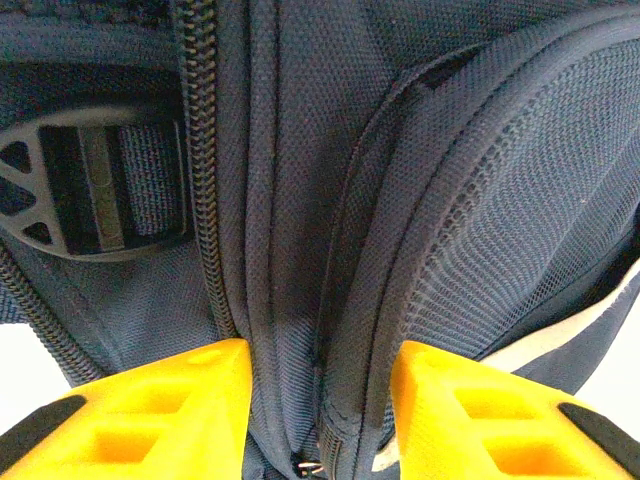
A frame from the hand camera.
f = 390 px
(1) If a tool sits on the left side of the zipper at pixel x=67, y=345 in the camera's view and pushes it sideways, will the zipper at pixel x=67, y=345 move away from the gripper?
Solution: no
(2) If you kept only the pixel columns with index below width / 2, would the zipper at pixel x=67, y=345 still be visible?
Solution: yes
